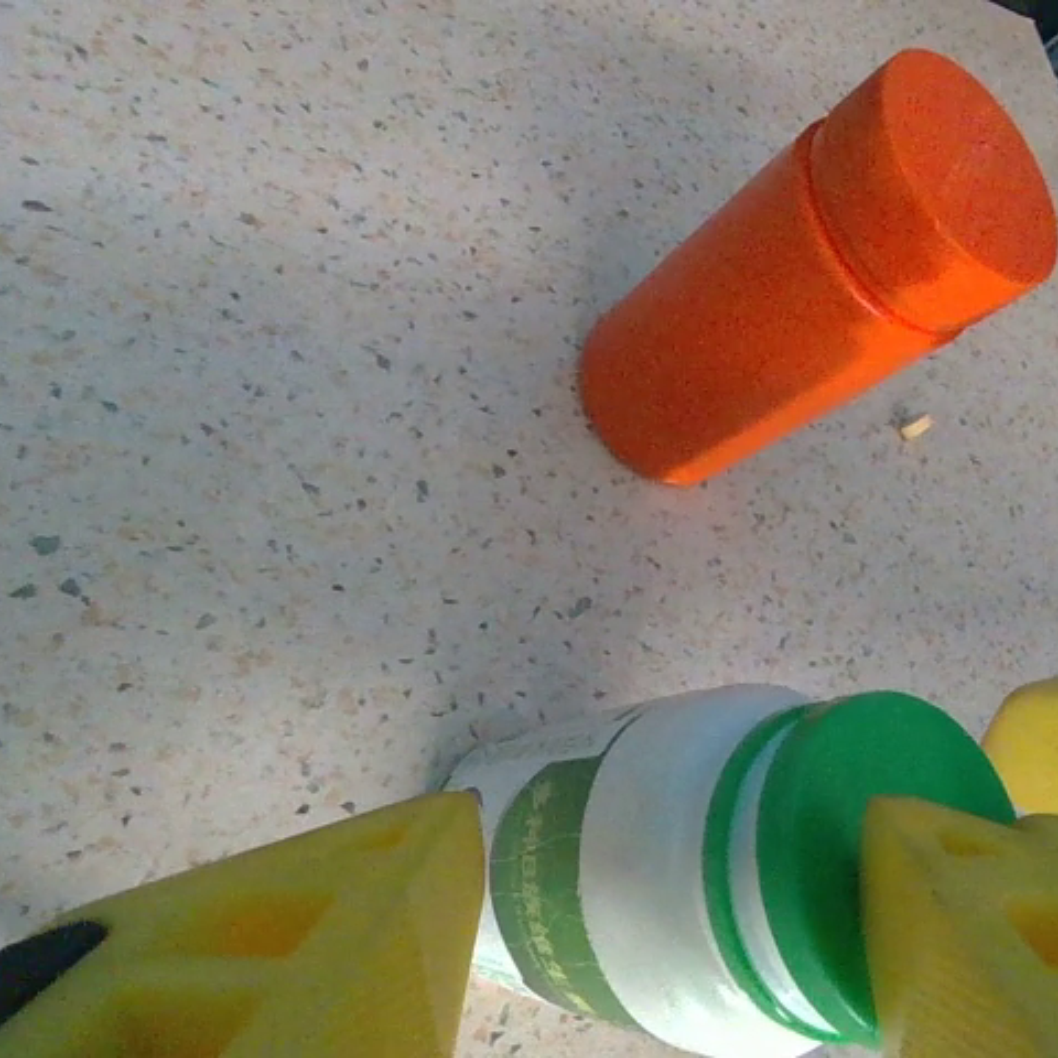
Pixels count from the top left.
Operator: Should I advise someone starting from the orange bottle at x=902, y=221 to search to the left in the image for the white bottle at x=671, y=838?
Robot: Yes.
Operator: Cutting away the image from the top down, is the orange bottle at x=902, y=221 gone before the white bottle at x=671, y=838?
Robot: Yes.
Operator: Suppose something hits the white bottle at x=671, y=838 on the side opposite the orange bottle at x=902, y=221. Does the white bottle at x=671, y=838 move left or right in the image?
Robot: Right.
Operator: To stretch a string straight from the camera to one object, which needs the shorter string, the orange bottle at x=902, y=221 or the green cap at x=862, y=748?
Robot: The green cap.
Operator: Sweeping upward from the bottom border of the picture, would the orange bottle at x=902, y=221 be reached before the green cap at x=862, y=748?
Robot: No.
Operator: Suppose the picture is shown in a mirror. Does the green cap at x=862, y=748 then appear on the left?
Robot: Yes.
